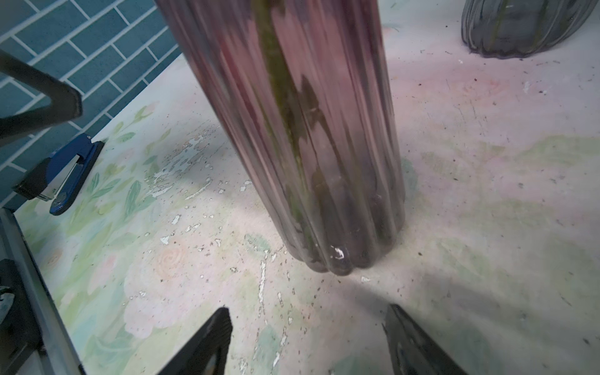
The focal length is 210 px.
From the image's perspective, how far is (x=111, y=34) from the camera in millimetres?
495

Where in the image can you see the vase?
(308, 130)

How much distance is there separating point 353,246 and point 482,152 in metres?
0.150

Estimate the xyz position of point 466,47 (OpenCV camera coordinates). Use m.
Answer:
(0.193, -0.167, 0.253)

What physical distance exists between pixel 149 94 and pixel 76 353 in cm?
48.6

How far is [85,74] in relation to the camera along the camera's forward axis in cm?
47.7

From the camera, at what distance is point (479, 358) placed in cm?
12.4

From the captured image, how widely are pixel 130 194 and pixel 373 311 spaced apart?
36.1cm

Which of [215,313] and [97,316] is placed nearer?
[215,313]

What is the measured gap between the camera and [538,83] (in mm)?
201

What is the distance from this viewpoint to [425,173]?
0.191 m

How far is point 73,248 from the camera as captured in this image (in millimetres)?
294

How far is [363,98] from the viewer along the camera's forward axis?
82mm

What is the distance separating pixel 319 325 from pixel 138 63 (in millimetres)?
723

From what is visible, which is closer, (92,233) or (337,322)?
(337,322)

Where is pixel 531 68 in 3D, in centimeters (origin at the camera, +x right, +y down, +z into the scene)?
(22.6, -12.0, 21.2)

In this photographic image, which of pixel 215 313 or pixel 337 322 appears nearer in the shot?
pixel 215 313

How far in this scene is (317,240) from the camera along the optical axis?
0.125 m
